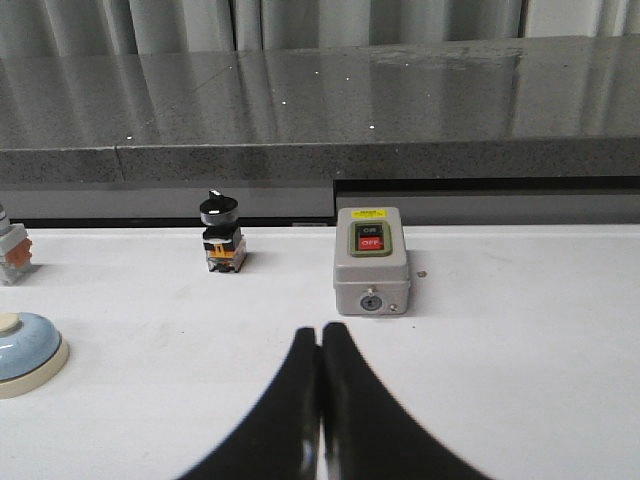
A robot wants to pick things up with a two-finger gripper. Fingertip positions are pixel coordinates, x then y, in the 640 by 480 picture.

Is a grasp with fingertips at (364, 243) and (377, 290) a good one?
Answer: No

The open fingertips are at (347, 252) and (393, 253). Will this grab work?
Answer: No

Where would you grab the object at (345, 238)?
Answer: [[324, 263], [416, 263]]

